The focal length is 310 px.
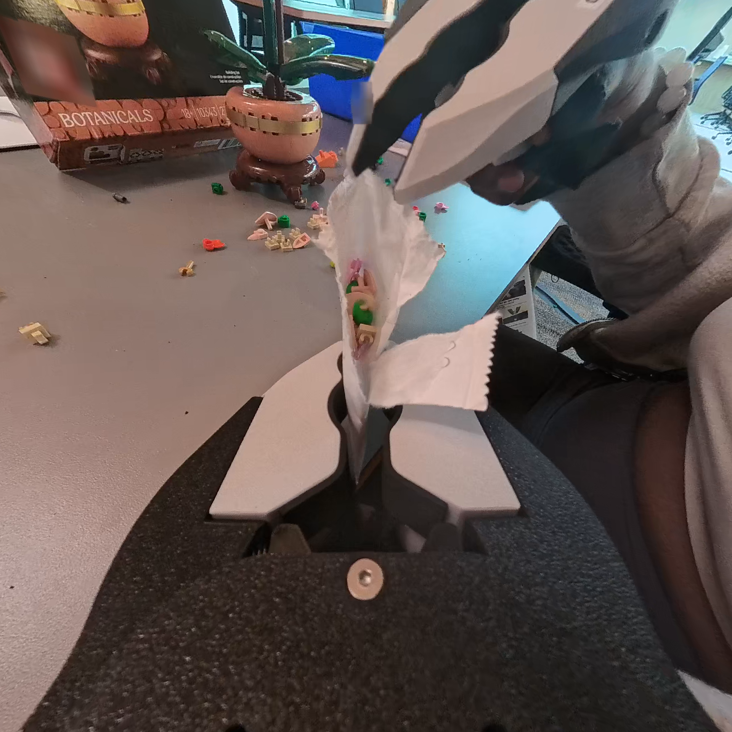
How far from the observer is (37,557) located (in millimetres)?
101

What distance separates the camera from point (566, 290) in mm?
1638

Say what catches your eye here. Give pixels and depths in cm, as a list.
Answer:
- brick-built flower pot (275, 126): 25.0 cm
- torn-open white paper bag (380, 237): 10.5 cm
- product box (119, 119): 25.6 cm

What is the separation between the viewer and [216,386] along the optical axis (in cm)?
15.4

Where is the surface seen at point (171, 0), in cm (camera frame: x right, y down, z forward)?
(-16.8, -31.6, 26.6)

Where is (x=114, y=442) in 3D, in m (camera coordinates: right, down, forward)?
(-0.106, 0.032, 0.129)

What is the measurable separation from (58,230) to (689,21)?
6286 mm

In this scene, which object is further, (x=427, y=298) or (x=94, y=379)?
(x=427, y=298)

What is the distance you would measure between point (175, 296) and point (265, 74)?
200 mm

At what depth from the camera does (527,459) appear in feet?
0.243

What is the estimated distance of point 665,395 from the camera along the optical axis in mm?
222

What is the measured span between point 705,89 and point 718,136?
2.590 feet

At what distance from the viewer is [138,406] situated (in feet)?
0.462

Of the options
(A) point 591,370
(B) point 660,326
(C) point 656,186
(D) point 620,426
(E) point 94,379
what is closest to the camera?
(E) point 94,379

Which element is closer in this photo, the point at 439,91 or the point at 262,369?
the point at 439,91

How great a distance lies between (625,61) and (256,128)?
24.4cm

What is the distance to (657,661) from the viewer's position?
0.044m

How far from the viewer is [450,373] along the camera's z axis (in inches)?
3.27
